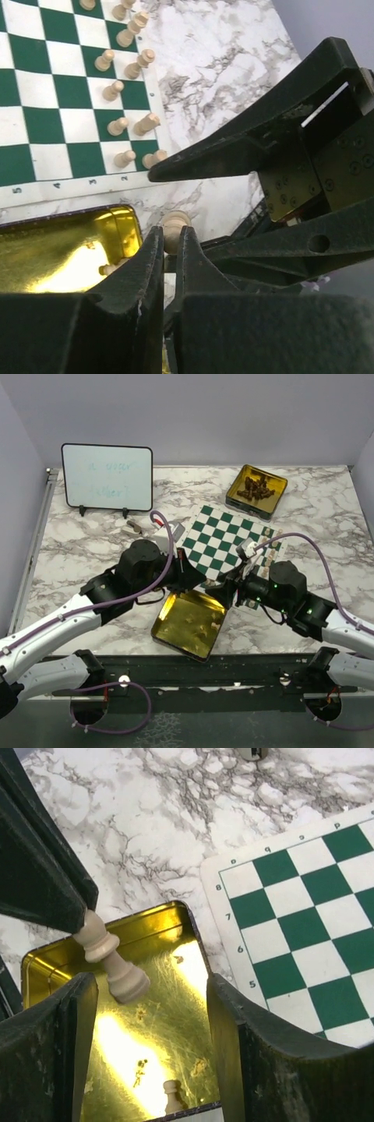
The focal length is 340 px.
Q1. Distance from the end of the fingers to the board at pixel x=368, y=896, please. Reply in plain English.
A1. 26.0 centimeters, roughly.

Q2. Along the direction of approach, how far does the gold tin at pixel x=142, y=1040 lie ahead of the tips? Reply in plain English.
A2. Around 4.5 centimeters forward.

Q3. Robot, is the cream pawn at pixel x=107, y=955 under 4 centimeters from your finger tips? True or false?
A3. True

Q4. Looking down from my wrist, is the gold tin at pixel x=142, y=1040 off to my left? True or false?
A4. True

